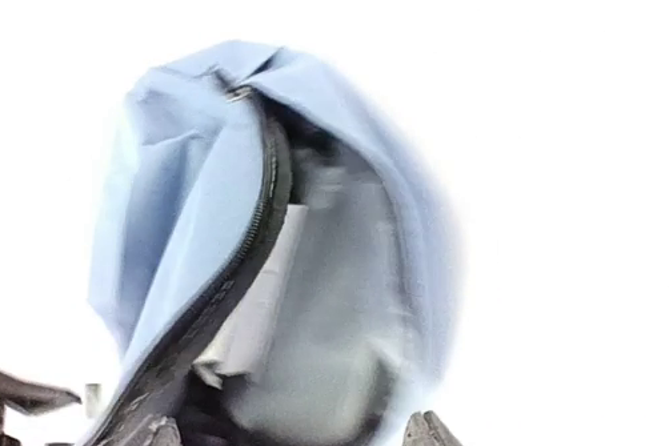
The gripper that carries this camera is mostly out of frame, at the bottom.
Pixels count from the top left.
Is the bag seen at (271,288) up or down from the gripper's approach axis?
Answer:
Down
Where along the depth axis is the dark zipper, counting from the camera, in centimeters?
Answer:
23.0 centimetres
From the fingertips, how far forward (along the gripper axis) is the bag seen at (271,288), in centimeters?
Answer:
18.0 centimetres
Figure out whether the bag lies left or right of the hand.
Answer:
Left
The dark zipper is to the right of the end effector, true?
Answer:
No
